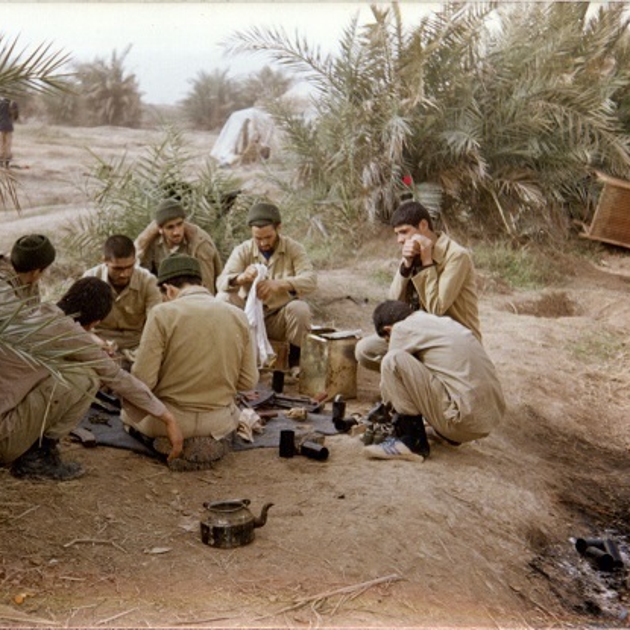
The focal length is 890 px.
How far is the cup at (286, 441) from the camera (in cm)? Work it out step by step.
Endpoints: (287, 429), (287, 458)
Physical size ~ 18.7 cm
Apparent size = 458 - 429 = 29 px
Distance = focal length * physical size / apparent size = 890 * 18.7 / 29 = 573.9 cm
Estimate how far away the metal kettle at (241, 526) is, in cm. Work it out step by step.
Endpoints: (199, 526), (267, 520)
Physical size ~ 33.8 cm
Apparent size = sqrt((267 - 199)**2 + (526 - 520)**2) = 68 px
Distance = focal length * physical size / apparent size = 890 * 33.8 / 68 = 442.4 cm
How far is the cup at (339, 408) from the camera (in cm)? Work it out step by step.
Endpoints: (339, 394), (338, 420)
Physical size ~ 18.9 cm
Apparent size = sqrt((339 - 338)**2 + (420 - 394)**2) = 26 px
Distance = focal length * physical size / apparent size = 890 * 18.9 / 26 = 647.0 cm
